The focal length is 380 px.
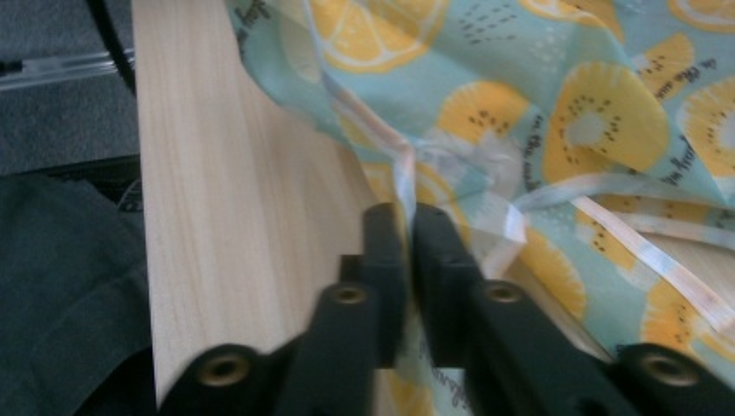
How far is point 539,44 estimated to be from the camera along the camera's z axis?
148 millimetres

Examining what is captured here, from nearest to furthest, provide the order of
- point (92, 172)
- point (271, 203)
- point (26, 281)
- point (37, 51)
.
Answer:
point (271, 203)
point (26, 281)
point (92, 172)
point (37, 51)

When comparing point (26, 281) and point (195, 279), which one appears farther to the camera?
point (26, 281)

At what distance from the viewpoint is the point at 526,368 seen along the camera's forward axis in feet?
0.168

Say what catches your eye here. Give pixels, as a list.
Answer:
- pale ribbon tie [624,227]

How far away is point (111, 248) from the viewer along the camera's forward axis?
0.198m

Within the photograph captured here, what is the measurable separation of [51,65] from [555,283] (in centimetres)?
134.5

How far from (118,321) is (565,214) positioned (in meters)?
0.202

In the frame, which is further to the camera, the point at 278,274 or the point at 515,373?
the point at 278,274

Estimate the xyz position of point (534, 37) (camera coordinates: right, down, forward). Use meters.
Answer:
(0.066, -0.067, 0.148)

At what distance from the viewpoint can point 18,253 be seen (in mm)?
188

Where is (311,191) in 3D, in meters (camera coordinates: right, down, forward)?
(-0.023, -0.007, 0.156)

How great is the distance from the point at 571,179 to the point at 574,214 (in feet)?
0.049

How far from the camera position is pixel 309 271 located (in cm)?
14.0

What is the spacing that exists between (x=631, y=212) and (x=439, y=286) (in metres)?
0.126

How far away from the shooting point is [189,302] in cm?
13.2

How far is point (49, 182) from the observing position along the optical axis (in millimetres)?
232

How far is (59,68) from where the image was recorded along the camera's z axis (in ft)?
3.322
